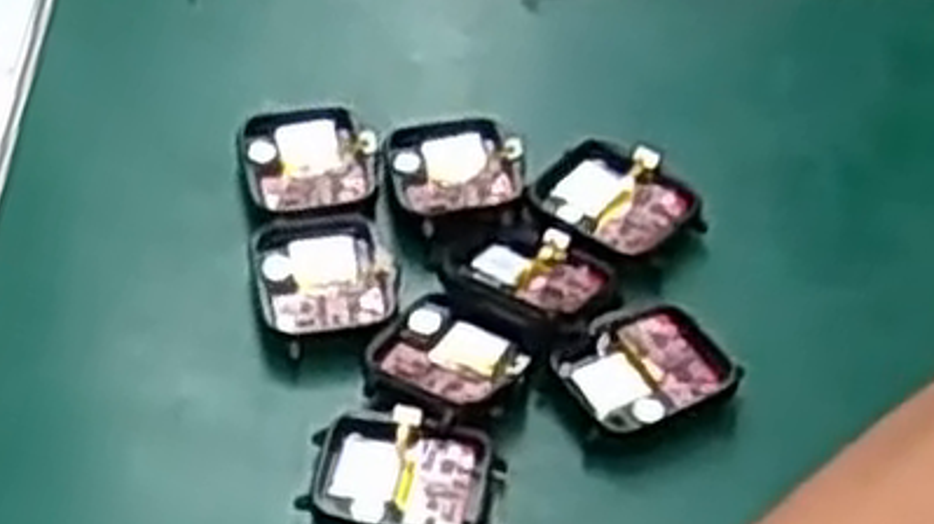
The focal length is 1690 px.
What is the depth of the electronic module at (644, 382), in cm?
45.3
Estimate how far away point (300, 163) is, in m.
0.494
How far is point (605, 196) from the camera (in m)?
0.484
